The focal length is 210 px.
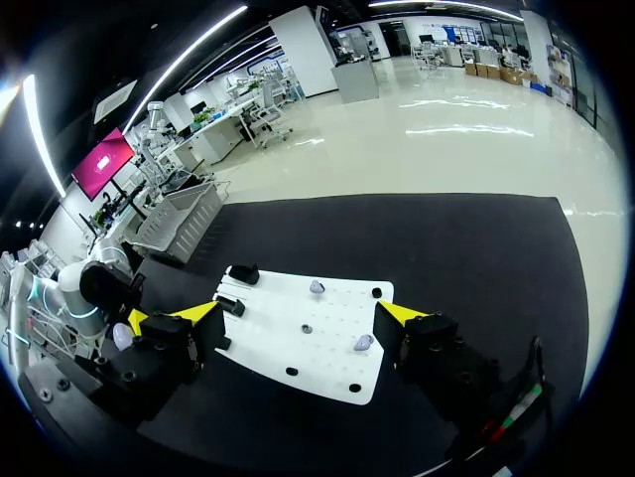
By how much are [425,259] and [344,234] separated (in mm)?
138

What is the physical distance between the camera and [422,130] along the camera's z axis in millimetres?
1873

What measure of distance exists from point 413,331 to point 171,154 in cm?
504.1

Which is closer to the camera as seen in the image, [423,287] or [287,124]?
[423,287]

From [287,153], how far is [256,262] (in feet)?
8.184

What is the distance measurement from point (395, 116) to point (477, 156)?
4.503 feet

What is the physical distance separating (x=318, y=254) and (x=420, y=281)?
0.163m

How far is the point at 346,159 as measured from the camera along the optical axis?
6.506 feet

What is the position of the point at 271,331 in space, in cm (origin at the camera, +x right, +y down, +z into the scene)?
(-4.8, 13.9, 27.0)

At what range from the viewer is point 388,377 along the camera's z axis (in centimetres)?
18.0

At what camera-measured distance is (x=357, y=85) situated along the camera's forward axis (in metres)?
3.018

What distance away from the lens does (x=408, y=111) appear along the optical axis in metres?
2.293

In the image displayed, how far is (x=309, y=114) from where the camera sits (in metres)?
3.529

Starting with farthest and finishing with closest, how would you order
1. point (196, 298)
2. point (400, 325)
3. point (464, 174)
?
point (464, 174) → point (196, 298) → point (400, 325)

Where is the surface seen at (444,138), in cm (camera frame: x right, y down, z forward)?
(140.2, -94.8, 163.8)

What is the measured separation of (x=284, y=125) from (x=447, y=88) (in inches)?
129.58

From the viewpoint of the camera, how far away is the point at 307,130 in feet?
9.702

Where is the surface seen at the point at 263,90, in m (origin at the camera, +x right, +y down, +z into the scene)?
(-0.657, -2.191, 2.683)

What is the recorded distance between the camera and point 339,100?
3.576m

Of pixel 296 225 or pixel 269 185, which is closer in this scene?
pixel 296 225

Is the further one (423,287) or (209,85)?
(209,85)

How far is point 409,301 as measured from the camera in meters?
0.231

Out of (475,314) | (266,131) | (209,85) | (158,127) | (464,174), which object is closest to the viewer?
(475,314)
